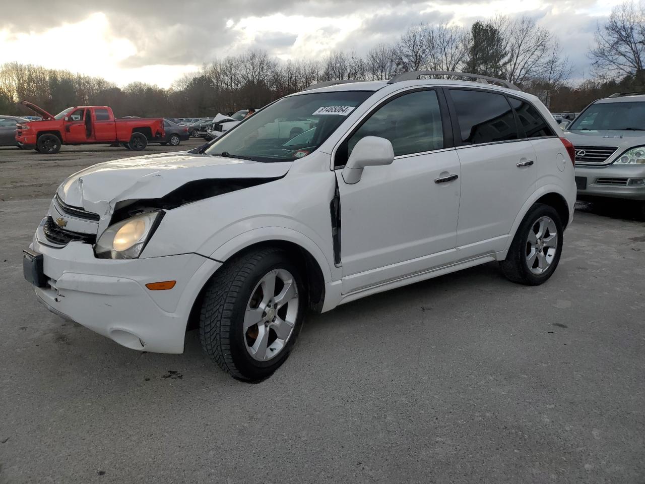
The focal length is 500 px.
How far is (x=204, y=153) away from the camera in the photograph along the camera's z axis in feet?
12.6

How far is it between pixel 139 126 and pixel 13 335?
64.9 ft

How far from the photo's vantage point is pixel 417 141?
355cm

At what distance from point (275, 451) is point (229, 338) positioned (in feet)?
2.07

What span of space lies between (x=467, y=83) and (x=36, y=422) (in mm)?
3726

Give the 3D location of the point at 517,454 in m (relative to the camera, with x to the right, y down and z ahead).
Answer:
(0.88, 0.96, 2.25)

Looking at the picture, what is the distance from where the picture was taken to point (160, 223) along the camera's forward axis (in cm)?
250

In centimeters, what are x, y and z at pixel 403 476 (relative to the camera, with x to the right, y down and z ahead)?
(34, 100, 213)

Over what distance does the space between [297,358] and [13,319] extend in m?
2.18

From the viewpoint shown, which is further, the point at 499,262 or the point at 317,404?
the point at 499,262

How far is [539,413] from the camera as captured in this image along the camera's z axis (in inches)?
101

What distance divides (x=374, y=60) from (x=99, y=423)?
4771 cm

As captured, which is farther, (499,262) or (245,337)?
(499,262)

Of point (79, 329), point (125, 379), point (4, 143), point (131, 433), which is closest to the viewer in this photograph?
point (131, 433)

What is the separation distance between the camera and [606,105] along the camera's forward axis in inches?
344

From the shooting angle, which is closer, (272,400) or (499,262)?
(272,400)

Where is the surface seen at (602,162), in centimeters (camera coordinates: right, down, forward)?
(425, -121, 757)

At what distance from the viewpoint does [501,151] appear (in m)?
4.00

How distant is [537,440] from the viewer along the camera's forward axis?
2.35 metres

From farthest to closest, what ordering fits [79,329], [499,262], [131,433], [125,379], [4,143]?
[4,143], [499,262], [79,329], [125,379], [131,433]

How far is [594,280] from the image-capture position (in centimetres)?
470

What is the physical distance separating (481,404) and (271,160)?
1901 mm

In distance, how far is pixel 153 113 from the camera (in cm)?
6819
